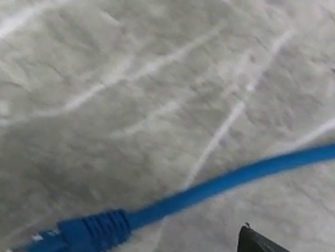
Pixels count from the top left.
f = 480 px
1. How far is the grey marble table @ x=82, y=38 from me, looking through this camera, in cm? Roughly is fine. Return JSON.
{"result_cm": 15}
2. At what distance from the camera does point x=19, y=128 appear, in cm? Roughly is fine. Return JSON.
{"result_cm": 14}
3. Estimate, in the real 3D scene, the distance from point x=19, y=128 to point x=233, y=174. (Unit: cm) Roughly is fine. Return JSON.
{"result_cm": 8}
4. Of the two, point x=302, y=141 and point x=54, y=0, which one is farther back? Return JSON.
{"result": "point x=302, y=141"}
